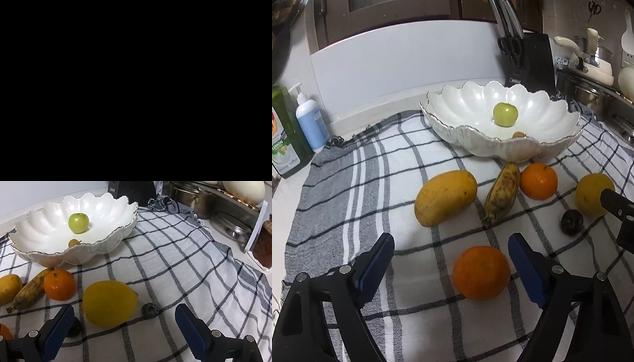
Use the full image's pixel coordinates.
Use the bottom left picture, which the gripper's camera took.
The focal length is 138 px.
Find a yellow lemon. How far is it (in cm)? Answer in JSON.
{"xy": [109, 302], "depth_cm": 13.5}
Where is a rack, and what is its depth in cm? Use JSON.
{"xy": [214, 191], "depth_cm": 29.0}
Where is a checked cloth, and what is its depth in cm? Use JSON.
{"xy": [167, 258], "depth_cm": 25.5}
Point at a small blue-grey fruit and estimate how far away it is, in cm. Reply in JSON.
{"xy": [150, 310], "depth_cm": 16.5}
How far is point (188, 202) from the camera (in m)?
0.39
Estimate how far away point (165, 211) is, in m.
0.44
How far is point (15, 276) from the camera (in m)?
0.18
